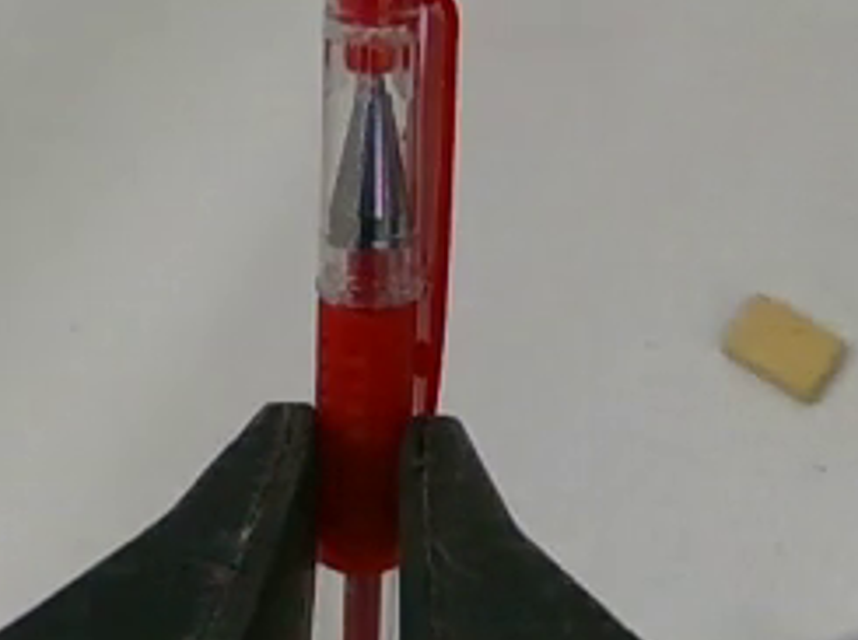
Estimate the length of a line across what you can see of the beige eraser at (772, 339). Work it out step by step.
True size ≈ 3.5 cm
Opposite edges: (737, 318), (833, 376)
Size in pixels = √((833 − 737)² + (376 − 318)²) = 112 px
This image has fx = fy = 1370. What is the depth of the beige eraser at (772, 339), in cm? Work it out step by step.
Distance from the camera = focal length × true size ÷ size in pixels = 1370 × 3.5 ÷ 112 = 42.8 cm
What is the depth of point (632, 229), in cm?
48.3
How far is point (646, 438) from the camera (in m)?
0.45
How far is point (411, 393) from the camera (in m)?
0.14
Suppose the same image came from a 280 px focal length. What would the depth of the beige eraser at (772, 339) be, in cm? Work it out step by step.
Distance from the camera = focal length × true size ÷ size in pixels = 280 × 3.5 ÷ 112 = 8.8 cm
